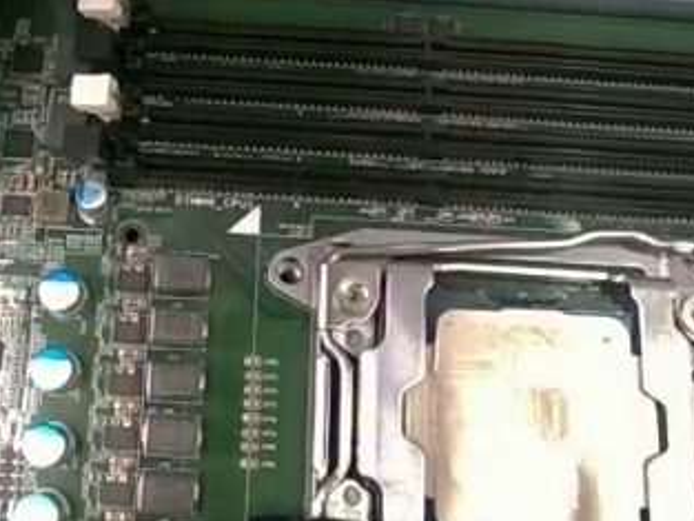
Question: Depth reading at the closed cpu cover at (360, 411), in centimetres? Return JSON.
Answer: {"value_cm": 16.9}

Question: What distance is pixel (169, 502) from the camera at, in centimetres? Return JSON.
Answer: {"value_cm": 15.8}

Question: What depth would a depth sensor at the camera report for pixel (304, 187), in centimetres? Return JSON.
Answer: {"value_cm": 18.1}

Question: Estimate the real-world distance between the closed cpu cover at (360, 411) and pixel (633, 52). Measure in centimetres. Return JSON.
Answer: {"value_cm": 10.0}

